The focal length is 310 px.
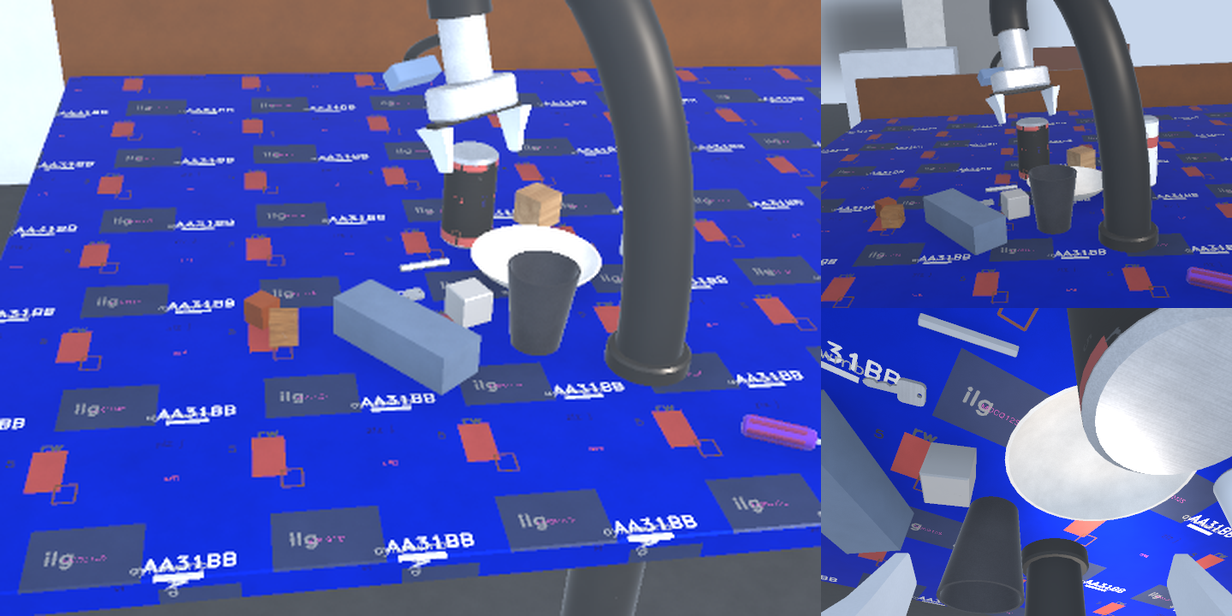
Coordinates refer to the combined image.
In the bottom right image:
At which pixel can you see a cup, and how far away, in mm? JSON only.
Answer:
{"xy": [985, 560], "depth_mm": 263}

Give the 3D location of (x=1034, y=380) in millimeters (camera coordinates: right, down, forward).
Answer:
(6, -60, 224)

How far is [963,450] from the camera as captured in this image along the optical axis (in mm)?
269

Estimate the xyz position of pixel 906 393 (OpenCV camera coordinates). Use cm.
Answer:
(-8.9, -5.1, 23.4)

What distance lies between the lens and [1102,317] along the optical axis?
9.8 centimetres

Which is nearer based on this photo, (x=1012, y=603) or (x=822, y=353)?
(x=822, y=353)

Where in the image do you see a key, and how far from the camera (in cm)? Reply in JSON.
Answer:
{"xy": [902, 389], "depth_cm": 23.2}

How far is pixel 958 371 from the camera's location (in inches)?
8.78

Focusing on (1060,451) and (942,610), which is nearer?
(1060,451)

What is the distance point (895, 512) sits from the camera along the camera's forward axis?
0.317 metres

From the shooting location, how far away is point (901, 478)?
1.013 feet

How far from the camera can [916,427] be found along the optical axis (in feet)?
0.861

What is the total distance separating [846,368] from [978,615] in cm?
243.7

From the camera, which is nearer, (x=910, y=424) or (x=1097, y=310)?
(x=1097, y=310)

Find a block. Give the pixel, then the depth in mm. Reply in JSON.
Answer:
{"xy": [834, 476], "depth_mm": 243}

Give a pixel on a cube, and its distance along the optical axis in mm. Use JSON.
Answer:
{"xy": [949, 475], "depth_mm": 248}

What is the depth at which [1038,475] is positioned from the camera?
0.279 metres

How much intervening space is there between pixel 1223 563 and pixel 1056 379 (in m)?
0.373

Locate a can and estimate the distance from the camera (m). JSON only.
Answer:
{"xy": [1180, 382], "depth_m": 0.086}

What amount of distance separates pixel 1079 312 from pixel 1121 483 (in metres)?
0.196

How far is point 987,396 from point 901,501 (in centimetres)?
16.4

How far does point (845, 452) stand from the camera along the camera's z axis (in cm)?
25.6

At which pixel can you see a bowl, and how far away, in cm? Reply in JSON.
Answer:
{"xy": [1075, 470], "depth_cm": 28.4}
